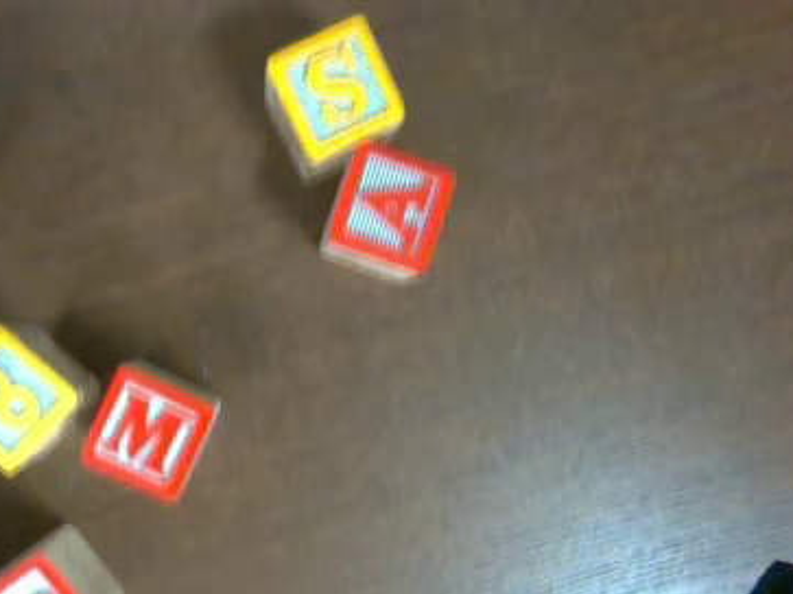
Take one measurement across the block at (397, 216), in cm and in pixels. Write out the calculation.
Actual size ≈ 3.0 cm
Edge pixels: (338, 196), (439, 231)
Apparent size = √((439 - 338)² + (231 - 196)²) = 107 px
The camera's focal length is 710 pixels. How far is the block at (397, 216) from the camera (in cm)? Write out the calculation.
Distance from the camera = focal length × actual size / apparent size = 710 × 3.0 / 107 = 19.9 cm
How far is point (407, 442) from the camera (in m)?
0.239
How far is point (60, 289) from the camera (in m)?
0.224
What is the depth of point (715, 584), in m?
0.254
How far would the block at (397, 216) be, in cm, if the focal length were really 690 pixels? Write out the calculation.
Distance from the camera = focal length × actual size / apparent size = 690 × 3.0 / 107 = 19.3 cm
